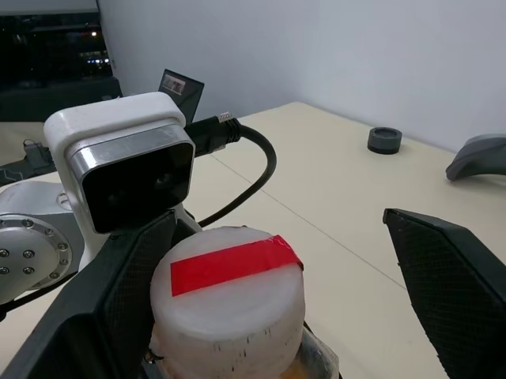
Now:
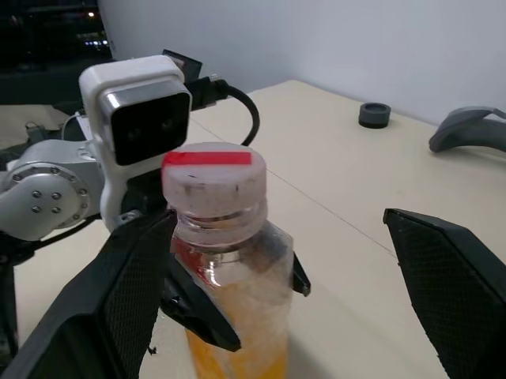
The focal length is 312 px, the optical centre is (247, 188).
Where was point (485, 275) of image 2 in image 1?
on the gripper
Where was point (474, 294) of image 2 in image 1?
on the gripper
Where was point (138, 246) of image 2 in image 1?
on the gripper
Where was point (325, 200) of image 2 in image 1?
[338, 235]
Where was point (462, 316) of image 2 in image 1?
on the gripper
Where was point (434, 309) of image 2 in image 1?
on the gripper
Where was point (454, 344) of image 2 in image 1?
on the gripper
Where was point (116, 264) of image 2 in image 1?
on the gripper
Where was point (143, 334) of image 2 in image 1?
on the gripper
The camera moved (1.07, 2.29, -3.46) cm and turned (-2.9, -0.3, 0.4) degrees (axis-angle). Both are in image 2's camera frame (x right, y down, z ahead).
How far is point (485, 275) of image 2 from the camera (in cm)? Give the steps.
In image 1: it moves with the camera, so can't triangulate
Estimated depth ≈ 6.2 cm
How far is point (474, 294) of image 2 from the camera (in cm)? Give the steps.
In image 1: it moves with the camera, so can't triangulate
Estimated depth ≈ 6.3 cm
